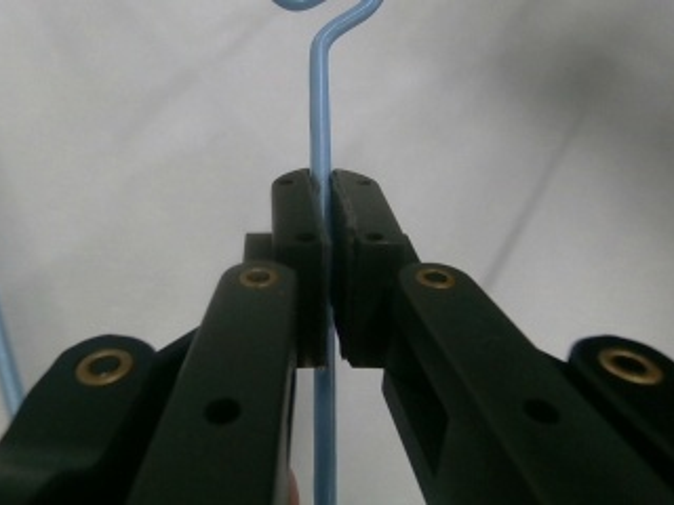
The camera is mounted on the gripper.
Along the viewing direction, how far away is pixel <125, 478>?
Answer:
Approximately 5.2 cm
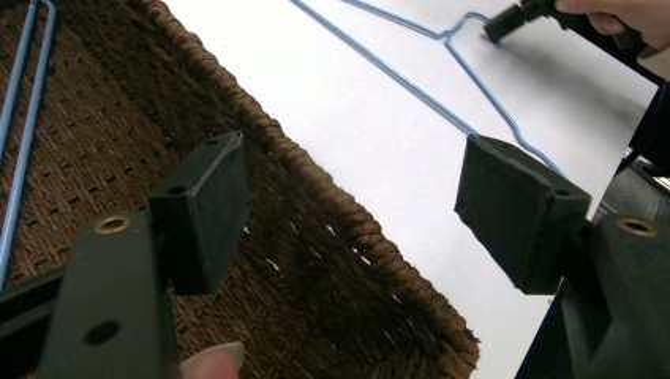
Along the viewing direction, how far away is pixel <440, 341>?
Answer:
Approximately 10.2 cm
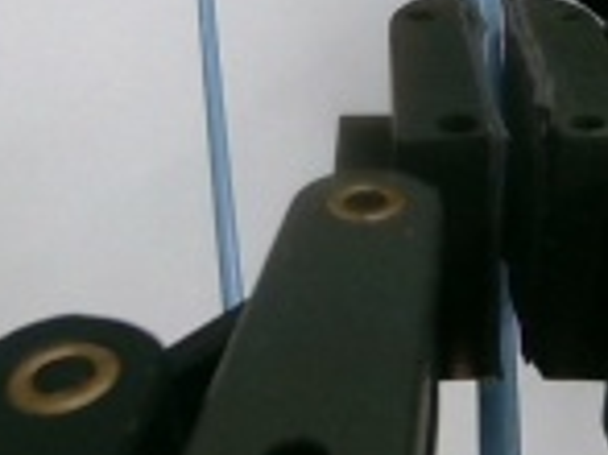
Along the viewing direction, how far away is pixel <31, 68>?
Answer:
Approximately 43.9 cm
